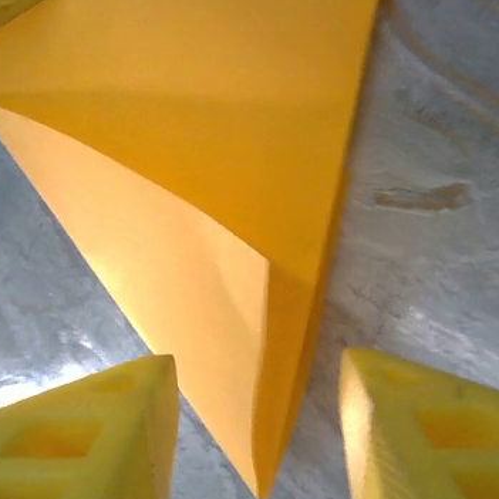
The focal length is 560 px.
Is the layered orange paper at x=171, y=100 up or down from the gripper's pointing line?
up
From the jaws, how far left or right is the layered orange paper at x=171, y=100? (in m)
left 0.023
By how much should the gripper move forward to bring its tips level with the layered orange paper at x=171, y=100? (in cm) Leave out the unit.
7.2
